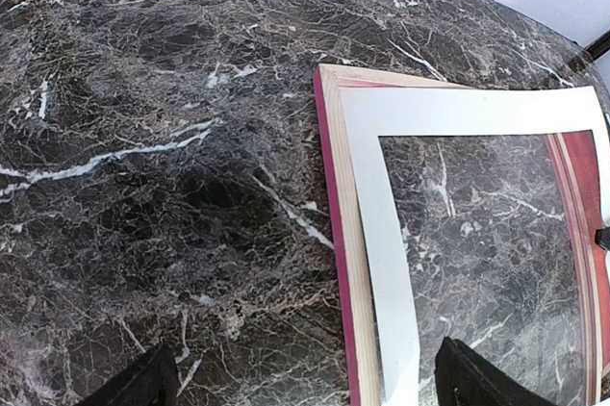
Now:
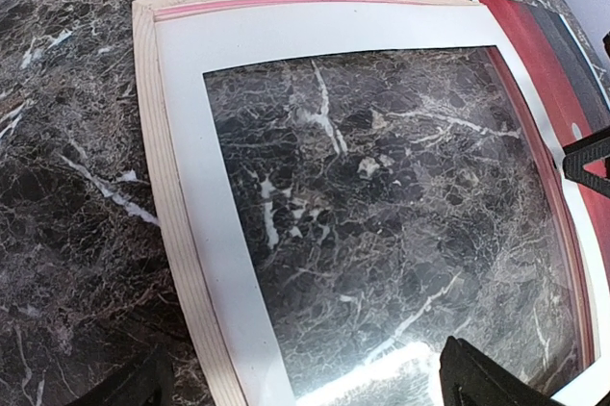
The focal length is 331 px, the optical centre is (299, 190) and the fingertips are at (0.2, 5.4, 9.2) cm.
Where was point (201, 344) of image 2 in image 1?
[359, 339]
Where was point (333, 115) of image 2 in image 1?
[448, 188]
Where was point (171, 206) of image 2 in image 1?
[354, 236]
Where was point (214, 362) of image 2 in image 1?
[365, 352]
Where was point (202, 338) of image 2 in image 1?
[362, 334]
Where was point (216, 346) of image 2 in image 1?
[370, 341]
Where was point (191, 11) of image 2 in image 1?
[364, 85]
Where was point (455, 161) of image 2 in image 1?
[518, 232]
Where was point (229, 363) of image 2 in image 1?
[377, 354]
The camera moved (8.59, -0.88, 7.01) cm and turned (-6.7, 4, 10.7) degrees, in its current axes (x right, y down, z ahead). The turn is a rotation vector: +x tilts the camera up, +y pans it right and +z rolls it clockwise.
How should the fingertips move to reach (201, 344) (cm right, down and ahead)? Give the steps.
Same point in image 1: (359, 339)
Lens distortion: too large to triangulate
Estimated depth: about 14.0 cm
Right of the camera: about -4.6 cm
Down from the camera: about 7.3 cm
Offset = (right, down, depth) - fingertips = (-4.6, 7.3, 14.0) - (0.2, 5.4, 9.2) = (-4.8, 1.9, 4.8) cm
Would closing now pinch that exact spot? no
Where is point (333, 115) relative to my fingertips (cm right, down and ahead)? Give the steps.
Same point in image 1: (448, 188)
Lens distortion: too large to triangulate
Estimated depth: about 20.9 cm
Right of the camera = (x - centre x) * depth / focal length = (333 - 299) * 20.9 / 331 = 2.1 cm
Down from the camera = (y - centre y) * depth / focal length = (115 - 190) * 20.9 / 331 = -4.7 cm
Offset = (right, down, depth) - fingertips = (2.1, -4.7, 20.9) - (0.2, 5.4, 9.2) = (1.9, -10.1, 11.7) cm
Would closing now pinch that exact spot? no
